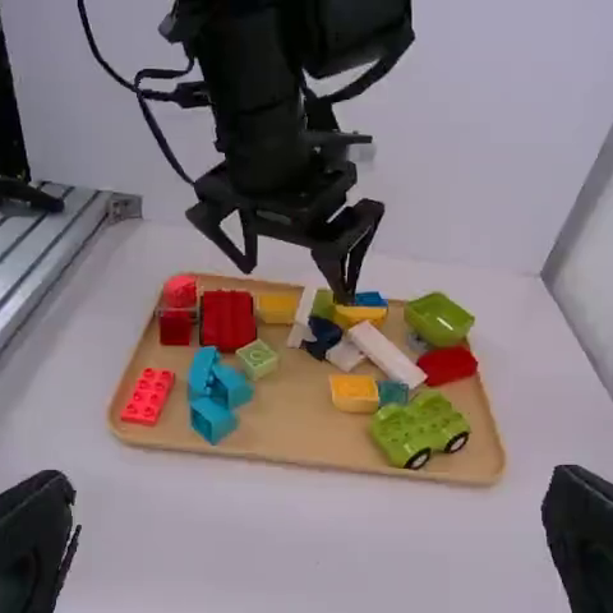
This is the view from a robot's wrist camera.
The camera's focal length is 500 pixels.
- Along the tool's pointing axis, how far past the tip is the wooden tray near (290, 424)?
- 32.3 cm.
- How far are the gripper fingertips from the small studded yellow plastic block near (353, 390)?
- The gap is 41.8 cm.
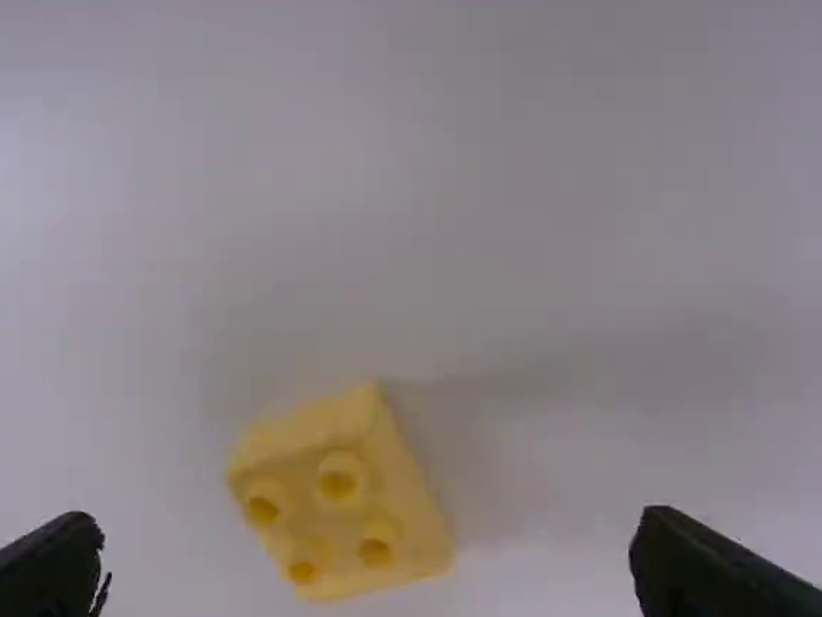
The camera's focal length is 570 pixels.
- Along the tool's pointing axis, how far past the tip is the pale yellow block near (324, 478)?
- 1.3 cm.
